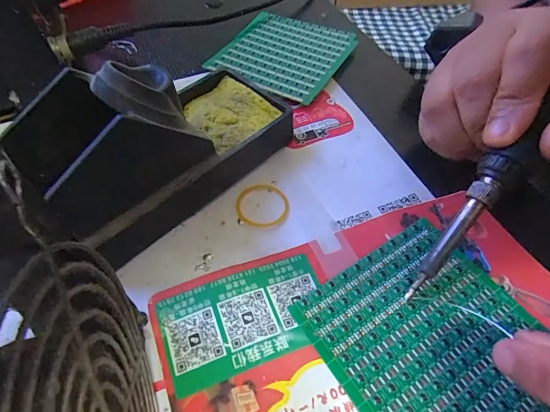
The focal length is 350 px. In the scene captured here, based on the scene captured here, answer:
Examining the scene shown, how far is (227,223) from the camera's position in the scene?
0.673 feet

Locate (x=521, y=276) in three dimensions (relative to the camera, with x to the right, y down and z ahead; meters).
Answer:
(0.128, 0.037, 0.188)

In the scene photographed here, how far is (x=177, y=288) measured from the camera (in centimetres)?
17.4

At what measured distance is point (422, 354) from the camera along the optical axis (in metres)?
0.161

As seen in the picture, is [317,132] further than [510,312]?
Yes

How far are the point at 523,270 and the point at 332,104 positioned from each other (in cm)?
16.1

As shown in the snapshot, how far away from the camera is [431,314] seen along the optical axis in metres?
0.172

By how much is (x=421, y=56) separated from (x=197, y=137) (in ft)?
1.870

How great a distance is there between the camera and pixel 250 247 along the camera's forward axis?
0.196 metres

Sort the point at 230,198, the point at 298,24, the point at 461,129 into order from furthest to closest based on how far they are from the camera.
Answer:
the point at 298,24 → the point at 230,198 → the point at 461,129

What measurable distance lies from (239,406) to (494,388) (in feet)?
0.358

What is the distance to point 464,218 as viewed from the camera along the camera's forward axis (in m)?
0.171

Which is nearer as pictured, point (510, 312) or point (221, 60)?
point (510, 312)

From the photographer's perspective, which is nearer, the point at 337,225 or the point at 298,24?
the point at 337,225

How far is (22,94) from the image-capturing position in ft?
0.792

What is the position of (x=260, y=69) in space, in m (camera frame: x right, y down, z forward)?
(-0.012, -0.109, 0.281)

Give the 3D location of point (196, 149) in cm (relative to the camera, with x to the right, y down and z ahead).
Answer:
(-4.2, -3.1, 18.7)

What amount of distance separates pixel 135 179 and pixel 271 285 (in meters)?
0.087

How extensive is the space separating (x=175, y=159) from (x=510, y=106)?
15.9cm

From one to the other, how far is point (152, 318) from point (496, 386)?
156mm

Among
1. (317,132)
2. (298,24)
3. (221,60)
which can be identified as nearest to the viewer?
(317,132)

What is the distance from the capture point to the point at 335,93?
0.896 ft

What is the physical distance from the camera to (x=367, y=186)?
226mm
